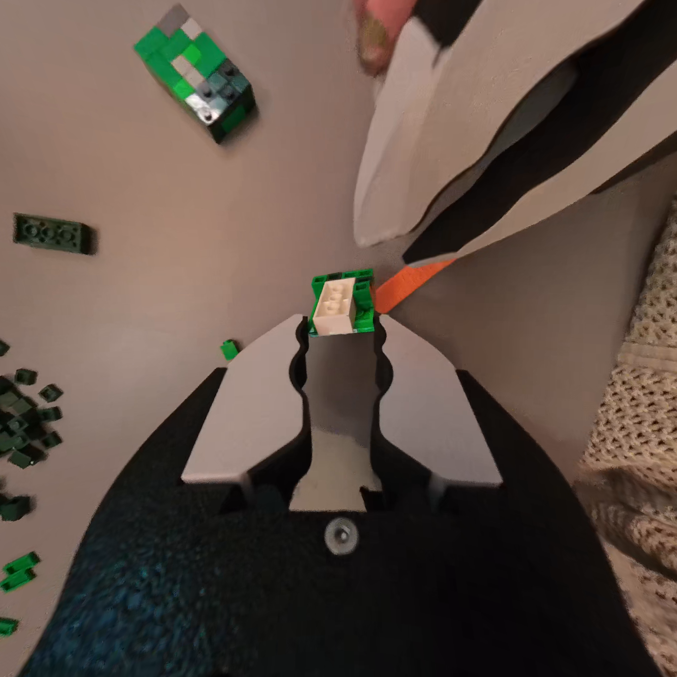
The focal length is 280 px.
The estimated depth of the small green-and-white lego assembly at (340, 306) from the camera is 127 mm.
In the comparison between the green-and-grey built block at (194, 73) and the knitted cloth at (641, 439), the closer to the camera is the green-and-grey built block.
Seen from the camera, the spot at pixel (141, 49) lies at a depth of 141 mm.
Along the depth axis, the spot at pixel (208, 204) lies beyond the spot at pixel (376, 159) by 96 mm.
